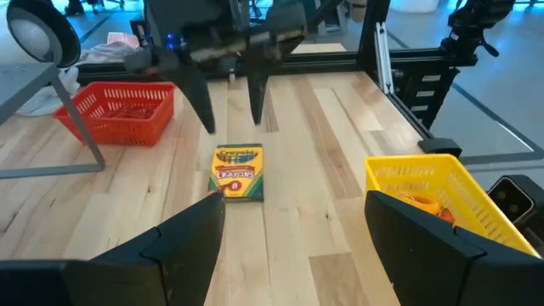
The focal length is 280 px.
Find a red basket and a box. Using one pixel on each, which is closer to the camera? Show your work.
Red basket: at (104, 97), depth ≈ 48.8 cm
Box: at (236, 162), depth ≈ 38.9 cm
Depths: 38.9 < 48.8
Answer: box
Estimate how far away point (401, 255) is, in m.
0.082
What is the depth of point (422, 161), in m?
0.330
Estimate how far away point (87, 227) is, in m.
0.318
